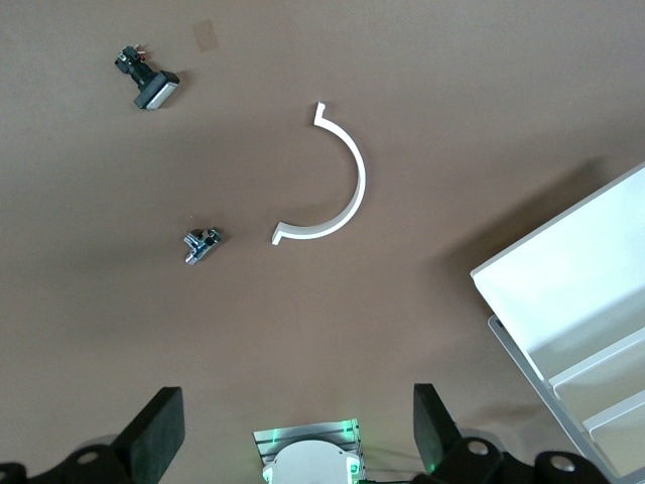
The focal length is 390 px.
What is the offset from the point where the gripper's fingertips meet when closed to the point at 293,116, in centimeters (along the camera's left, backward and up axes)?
(2.9, -31.7, 22.3)

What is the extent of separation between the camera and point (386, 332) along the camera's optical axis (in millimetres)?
628

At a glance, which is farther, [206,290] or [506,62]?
[206,290]

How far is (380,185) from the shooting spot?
523 mm

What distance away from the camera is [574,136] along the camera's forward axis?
505 millimetres

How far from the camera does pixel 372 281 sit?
1.925 ft

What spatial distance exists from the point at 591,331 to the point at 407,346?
25.8 cm

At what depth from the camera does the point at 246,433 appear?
713 mm

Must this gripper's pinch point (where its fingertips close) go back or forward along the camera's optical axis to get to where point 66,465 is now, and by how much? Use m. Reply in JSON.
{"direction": "back", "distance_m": 0.064}

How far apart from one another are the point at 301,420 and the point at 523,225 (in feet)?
1.635

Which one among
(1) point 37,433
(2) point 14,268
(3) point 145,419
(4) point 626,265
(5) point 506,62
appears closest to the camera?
(3) point 145,419

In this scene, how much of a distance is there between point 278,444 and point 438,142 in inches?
23.61

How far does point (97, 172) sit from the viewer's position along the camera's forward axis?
0.500m

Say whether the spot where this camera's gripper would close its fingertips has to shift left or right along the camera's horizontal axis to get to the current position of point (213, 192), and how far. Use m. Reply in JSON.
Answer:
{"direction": "left", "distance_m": 0.139}

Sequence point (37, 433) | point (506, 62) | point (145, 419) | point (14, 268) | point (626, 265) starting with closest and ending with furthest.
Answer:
point (145, 419) < point (506, 62) < point (626, 265) < point (14, 268) < point (37, 433)

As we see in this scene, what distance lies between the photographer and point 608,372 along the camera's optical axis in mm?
458

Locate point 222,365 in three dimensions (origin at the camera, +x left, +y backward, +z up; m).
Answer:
(0.171, -0.642, -0.196)

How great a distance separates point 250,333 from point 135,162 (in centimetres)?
29.9

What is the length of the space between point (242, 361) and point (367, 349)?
206 mm

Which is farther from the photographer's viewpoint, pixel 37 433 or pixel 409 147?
pixel 37 433

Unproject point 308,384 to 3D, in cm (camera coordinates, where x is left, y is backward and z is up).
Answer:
(2.9, -66.9, -23.7)

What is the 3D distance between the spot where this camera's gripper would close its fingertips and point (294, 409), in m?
0.576

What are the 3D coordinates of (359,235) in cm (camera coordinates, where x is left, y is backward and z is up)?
(-4.7, -55.3, 1.6)

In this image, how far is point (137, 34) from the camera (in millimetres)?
436

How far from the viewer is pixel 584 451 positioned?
411mm

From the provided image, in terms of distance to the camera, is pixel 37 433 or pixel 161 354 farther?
pixel 37 433

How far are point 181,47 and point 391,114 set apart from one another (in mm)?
258
